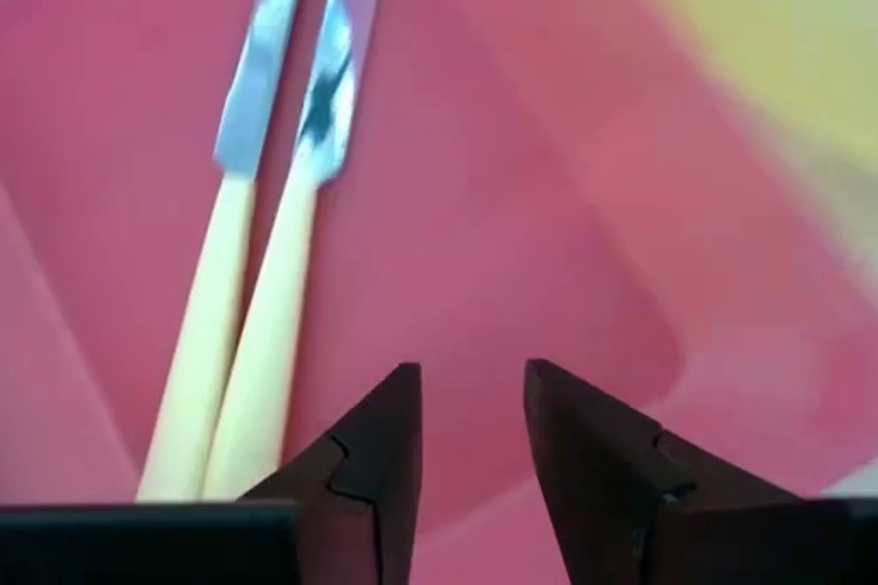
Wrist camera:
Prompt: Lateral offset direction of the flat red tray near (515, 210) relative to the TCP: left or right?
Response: right

